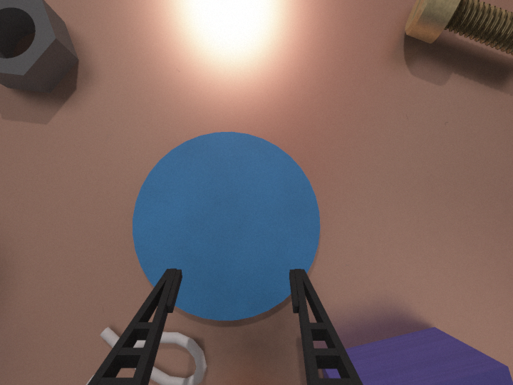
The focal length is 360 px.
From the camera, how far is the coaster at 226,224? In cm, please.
16.7cm
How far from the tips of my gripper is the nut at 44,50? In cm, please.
13.2cm
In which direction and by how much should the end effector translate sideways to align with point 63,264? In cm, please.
left: 8.4cm
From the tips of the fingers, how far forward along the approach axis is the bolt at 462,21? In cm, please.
7.5cm
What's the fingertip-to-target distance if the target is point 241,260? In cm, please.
3.0cm
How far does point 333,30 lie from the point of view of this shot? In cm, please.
18.2cm
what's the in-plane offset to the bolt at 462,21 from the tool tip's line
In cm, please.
right: 10.0cm / up: 8.2cm
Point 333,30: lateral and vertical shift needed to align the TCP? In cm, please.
right: 4.7cm / up: 7.7cm
